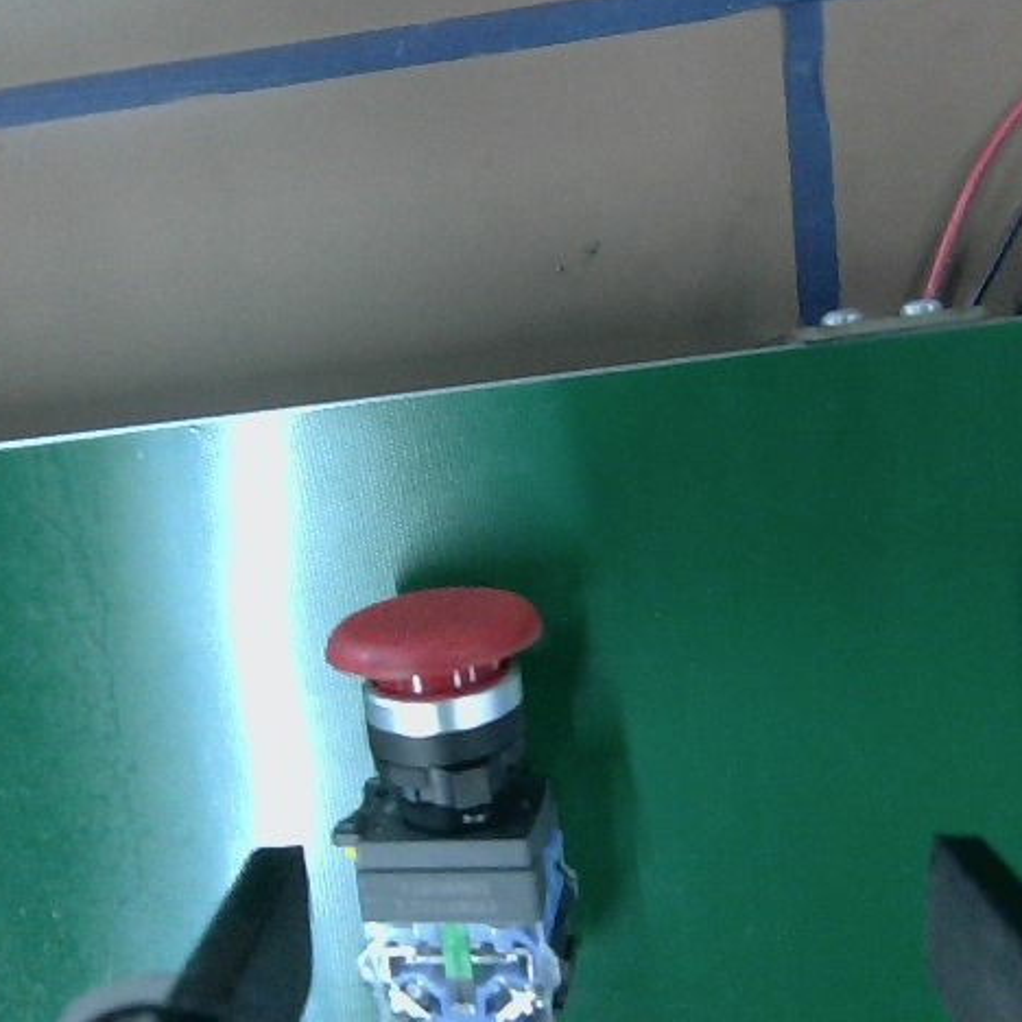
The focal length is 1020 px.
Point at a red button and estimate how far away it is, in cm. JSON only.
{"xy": [429, 645], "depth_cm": 18.0}
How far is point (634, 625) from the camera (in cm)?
20.1
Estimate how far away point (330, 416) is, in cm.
20.4
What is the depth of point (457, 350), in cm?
26.8
